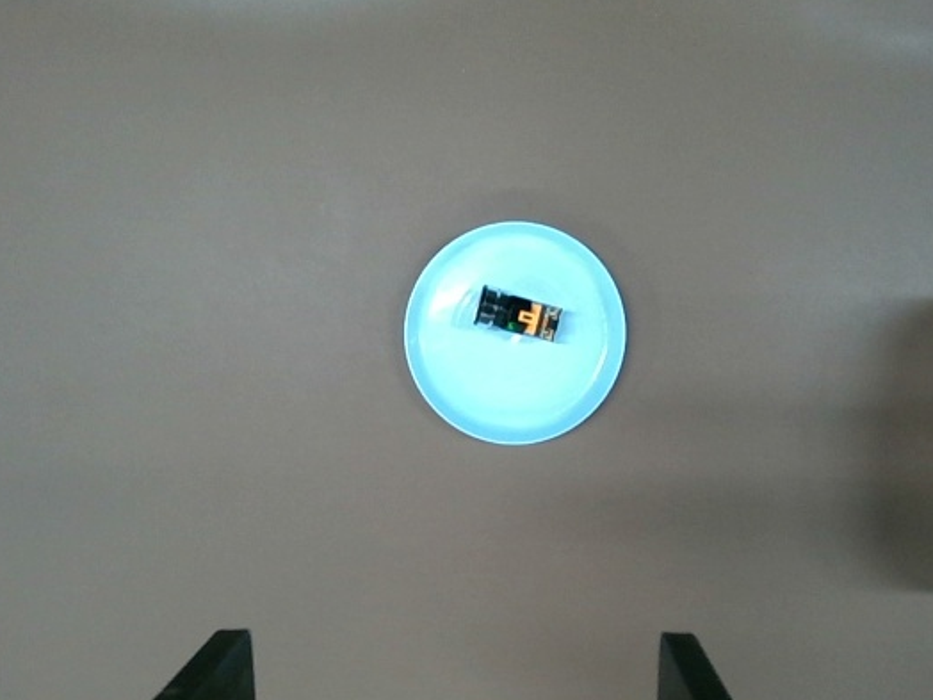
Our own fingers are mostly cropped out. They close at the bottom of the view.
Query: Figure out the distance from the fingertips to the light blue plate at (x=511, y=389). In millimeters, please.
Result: 439 mm
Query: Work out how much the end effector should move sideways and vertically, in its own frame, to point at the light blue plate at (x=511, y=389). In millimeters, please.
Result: right by 21 mm, then up by 42 mm
